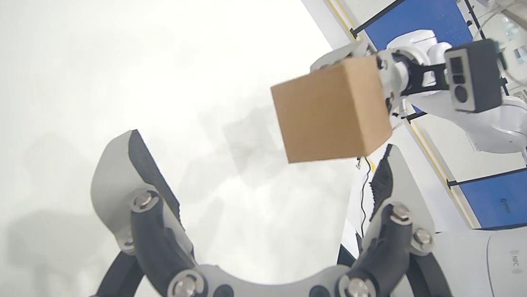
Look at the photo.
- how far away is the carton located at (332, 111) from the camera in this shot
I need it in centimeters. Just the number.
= 18.9
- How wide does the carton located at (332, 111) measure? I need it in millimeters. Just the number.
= 106
